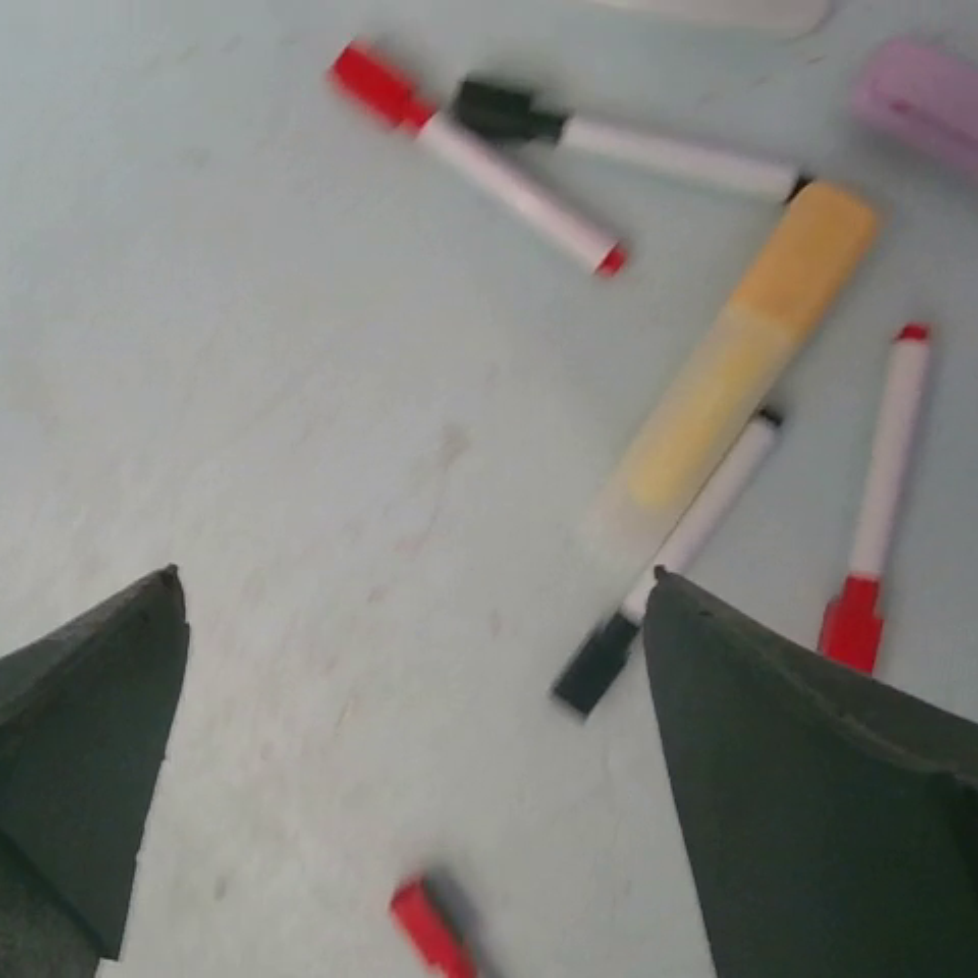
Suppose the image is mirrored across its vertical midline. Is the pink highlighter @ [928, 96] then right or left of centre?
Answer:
left
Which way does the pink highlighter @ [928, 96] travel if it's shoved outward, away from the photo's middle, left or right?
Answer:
right
